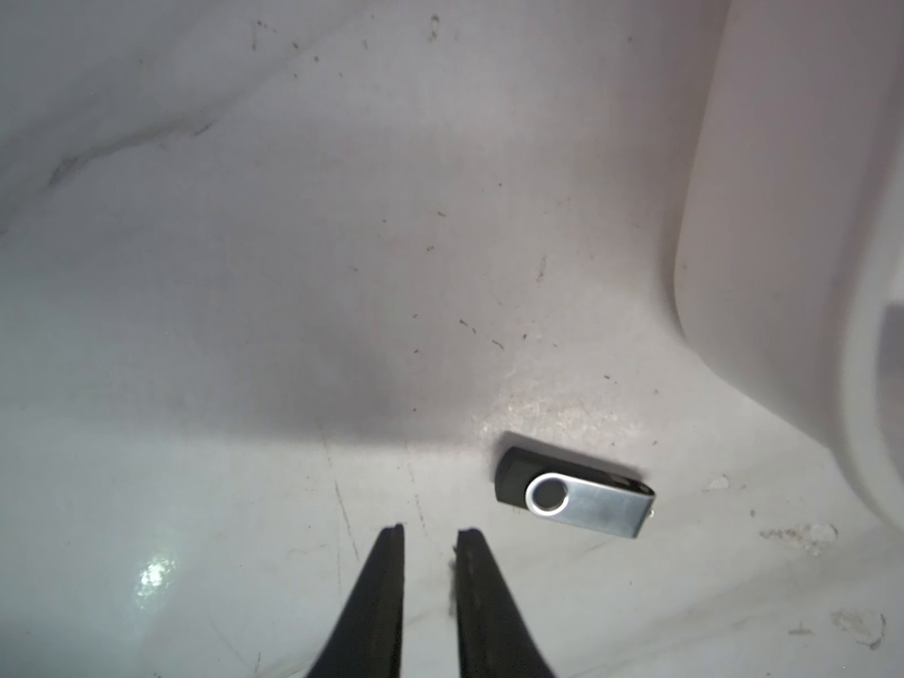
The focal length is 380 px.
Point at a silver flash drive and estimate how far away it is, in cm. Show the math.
Pixel: (577, 495)
Edge pixels: (496, 473), (649, 515)
Span in the image = sqrt((649 - 496)^2 + (515 - 473)^2) = 159 px
Physical span: about 5.5 cm
Depth = focal length * physical span / span in the image = 380 * 5.5 / 159 = 13.1 cm
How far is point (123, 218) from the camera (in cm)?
11.1
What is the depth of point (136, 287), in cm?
11.6
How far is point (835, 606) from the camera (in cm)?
15.7
